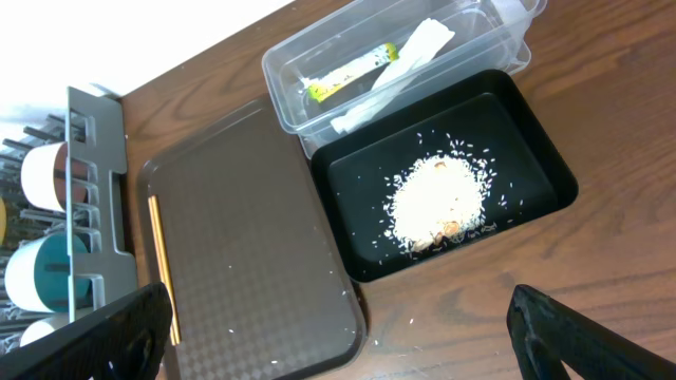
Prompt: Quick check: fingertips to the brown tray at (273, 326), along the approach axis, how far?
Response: 26.8 cm

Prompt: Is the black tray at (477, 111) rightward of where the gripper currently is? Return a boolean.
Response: True

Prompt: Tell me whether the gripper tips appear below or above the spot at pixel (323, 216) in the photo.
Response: Below

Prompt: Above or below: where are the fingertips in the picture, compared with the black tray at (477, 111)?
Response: Below

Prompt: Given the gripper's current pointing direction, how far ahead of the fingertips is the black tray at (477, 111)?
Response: 37.6 cm

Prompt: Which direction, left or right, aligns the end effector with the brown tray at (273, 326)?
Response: Left

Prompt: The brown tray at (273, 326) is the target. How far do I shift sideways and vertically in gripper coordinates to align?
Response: 8.5 cm to the left; 28.9 cm down

